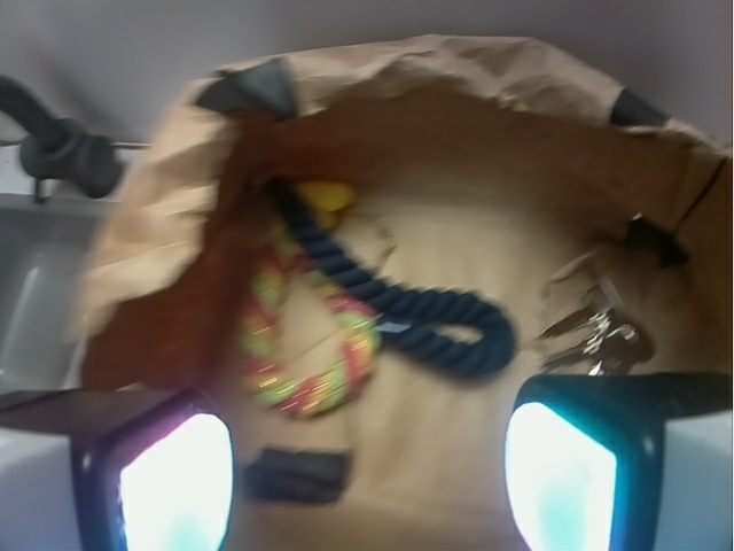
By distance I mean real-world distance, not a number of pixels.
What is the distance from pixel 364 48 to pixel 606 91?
94 mm

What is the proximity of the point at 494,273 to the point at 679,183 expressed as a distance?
0.326 feet

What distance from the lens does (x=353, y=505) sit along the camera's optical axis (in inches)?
7.38

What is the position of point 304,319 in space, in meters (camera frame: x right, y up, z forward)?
(-0.026, -0.022, 0.215)

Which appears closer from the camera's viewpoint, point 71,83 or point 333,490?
point 333,490

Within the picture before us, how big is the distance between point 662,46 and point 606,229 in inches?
4.01

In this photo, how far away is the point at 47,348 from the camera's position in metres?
0.296

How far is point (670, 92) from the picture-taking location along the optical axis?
195 millimetres

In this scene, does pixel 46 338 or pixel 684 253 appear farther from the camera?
pixel 46 338

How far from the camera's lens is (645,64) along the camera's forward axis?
18.6 cm

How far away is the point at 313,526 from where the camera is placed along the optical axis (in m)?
0.185

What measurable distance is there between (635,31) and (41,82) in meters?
0.378

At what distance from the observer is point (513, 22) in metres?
0.181

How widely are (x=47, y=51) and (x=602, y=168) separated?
344mm

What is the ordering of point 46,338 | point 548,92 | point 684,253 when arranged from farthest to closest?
point 46,338, point 684,253, point 548,92

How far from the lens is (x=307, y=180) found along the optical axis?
8.80 inches

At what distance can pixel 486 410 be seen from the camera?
0.649 feet

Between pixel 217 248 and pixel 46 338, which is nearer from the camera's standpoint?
pixel 217 248

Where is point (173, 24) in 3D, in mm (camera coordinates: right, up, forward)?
(-103, 150, 209)

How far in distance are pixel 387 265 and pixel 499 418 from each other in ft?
0.339

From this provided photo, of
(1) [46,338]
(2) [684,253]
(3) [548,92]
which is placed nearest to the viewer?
(3) [548,92]

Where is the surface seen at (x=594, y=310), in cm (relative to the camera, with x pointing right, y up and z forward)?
(13.6, -1.6, 20.4)

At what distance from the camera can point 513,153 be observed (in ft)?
0.672
